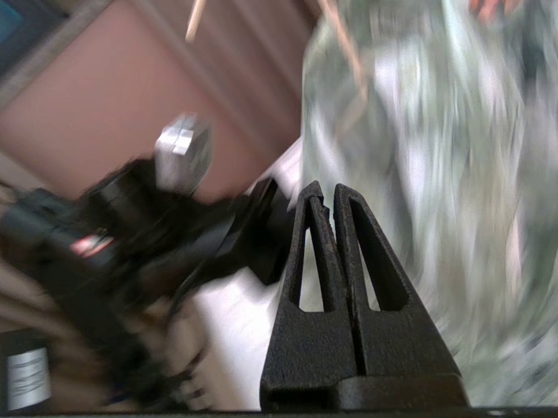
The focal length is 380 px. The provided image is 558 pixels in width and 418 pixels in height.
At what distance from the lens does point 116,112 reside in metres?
1.573

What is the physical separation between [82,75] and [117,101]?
0.147 meters

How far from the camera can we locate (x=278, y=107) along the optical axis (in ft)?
6.078

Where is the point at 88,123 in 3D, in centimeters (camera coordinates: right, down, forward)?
(-76.3, -34.3, 154.9)

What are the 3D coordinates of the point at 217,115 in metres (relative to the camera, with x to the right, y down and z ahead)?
(-0.279, -0.429, 1.741)

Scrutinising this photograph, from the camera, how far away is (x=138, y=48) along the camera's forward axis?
59.13 inches

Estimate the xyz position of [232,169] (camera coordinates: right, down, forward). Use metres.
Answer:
(-0.229, -0.197, 1.895)

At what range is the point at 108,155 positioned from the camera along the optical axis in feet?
5.353

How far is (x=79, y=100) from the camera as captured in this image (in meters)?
1.502

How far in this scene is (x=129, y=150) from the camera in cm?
165.0

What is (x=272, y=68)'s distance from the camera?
1.752m

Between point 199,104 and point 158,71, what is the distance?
0.211 metres

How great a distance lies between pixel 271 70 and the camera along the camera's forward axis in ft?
5.750

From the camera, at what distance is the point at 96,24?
1420mm

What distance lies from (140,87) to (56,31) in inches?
12.85
